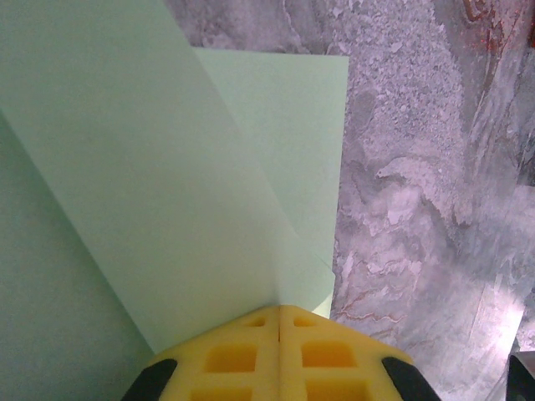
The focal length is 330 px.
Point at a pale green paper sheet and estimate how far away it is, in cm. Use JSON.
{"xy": [110, 102], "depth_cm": 5.2}
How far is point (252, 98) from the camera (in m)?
0.069
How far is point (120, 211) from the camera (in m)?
0.057
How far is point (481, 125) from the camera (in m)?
0.165
